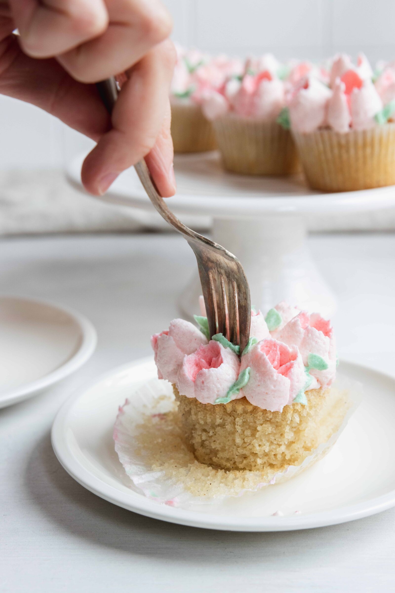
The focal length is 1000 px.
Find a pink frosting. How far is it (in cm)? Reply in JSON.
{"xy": [262, 360], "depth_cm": 39.8}
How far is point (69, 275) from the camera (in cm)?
75.5
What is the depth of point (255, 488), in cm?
39.9
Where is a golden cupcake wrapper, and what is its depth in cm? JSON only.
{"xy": [255, 146], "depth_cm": 65.3}
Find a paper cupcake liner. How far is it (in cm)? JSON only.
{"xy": [174, 457], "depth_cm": 42.5}
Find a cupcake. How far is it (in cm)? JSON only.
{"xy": [254, 390], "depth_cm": 39.9}
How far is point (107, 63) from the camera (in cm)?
32.9
